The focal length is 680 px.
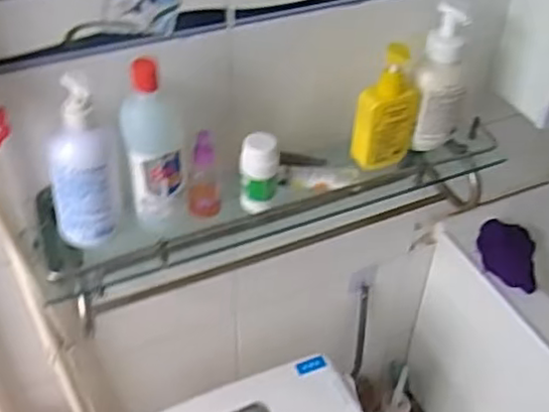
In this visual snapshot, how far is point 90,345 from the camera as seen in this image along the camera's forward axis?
101.4 centimetres

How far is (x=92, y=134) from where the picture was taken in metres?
0.669

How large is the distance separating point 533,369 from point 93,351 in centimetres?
68.9

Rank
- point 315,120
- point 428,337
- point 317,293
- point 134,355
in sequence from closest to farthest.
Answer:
point 315,120 → point 134,355 → point 317,293 → point 428,337

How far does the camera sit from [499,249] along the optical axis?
3.690 ft

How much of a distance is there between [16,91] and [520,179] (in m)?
0.870

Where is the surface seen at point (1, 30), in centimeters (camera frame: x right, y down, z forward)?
(-25.4, -16.3, 63.9)

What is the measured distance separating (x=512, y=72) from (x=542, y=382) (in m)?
0.496

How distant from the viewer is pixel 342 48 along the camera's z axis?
91.6 cm

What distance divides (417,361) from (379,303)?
0.208m

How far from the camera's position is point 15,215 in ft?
2.494

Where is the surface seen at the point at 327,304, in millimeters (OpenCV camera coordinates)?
(94, 174, 1200)

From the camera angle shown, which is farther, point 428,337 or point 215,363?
point 428,337

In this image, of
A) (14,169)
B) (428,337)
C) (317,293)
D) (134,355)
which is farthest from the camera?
(428,337)

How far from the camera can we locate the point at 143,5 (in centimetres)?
68.8

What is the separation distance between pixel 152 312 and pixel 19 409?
0.786 ft

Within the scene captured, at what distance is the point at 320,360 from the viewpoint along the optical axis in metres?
1.026

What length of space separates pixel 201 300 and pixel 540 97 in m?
0.582

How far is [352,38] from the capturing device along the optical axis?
2.990 feet

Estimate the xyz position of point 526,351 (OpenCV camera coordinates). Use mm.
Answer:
(403, 232, 1082)

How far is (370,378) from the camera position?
146.0 cm

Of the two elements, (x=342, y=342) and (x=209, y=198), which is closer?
(x=209, y=198)
